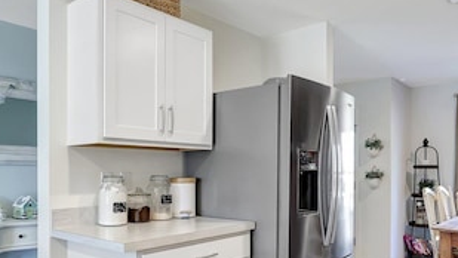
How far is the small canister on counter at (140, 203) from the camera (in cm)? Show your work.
Edge pixels: (138, 187), (139, 222)
Real span ≈ 21.4 cm
Span in pixels = √((139 - 138)² + (222 - 187)²) = 35 px
Focal length ≈ 420 px
Depth = focal length × real span / span in pixels = 420 × 21.4 / 35 = 256.8 cm
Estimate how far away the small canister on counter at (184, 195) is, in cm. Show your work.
Edge pixels: (183, 176), (183, 218)
Real span ≈ 26.6 cm
Span in pixels = 218 - 176 = 42 px
Depth = focal length × real span / span in pixels = 420 × 26.6 / 42 = 266.0 cm
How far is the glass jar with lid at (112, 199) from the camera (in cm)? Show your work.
Edge pixels: (112, 173), (112, 226)
Real span ≈ 29.1 cm
Span in pixels = 226 - 173 = 53 px
Depth = focal length × real span / span in pixels = 420 × 29.1 / 53 = 230.6 cm
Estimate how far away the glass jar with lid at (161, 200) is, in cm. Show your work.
Edge pixels: (158, 174), (162, 220)
Real span ≈ 29.0 cm
Span in pixels = √((162 - 158)² + (220 - 174)²) = 46 px
Depth = focal length × real span / span in pixels = 420 × 29.0 / 46 = 264.8 cm
